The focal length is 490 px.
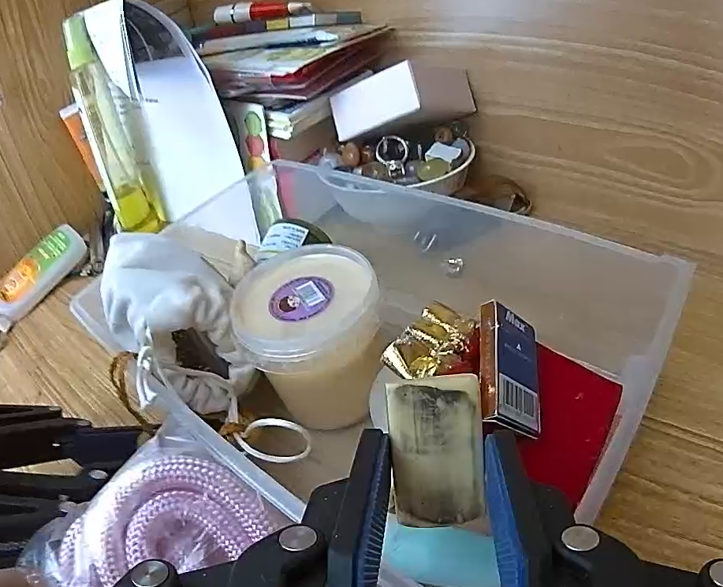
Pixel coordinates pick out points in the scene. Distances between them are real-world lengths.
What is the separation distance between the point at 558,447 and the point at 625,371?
7.8 cm

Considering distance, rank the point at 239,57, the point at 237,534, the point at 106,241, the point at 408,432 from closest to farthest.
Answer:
the point at 408,432
the point at 237,534
the point at 239,57
the point at 106,241

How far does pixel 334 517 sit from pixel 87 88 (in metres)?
0.399

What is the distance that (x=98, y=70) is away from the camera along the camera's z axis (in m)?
0.334

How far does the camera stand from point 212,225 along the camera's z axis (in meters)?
0.293

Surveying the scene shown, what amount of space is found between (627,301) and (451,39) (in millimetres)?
231

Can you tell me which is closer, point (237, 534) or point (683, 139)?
point (237, 534)

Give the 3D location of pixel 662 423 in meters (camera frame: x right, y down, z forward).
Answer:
(0.144, 0.062, 0.197)

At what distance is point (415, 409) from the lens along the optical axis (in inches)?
4.40

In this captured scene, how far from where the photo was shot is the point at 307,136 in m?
0.333

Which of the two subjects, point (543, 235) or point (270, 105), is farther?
point (270, 105)

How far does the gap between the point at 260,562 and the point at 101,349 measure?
303mm

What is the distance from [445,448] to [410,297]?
0.191 m

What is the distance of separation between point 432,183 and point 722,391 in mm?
212

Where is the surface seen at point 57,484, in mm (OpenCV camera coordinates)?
(-116, 67, 146)

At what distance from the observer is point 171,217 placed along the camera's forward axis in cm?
44.2

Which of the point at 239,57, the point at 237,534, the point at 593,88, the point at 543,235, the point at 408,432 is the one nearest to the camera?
the point at 408,432

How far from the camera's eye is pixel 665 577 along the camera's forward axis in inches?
2.28

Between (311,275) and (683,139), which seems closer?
(311,275)

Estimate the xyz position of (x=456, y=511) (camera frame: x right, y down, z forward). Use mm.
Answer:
(22, 53, 109)

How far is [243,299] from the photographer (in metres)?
0.215

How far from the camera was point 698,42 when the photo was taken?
8.31 inches

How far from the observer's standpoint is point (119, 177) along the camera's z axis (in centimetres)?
39.2
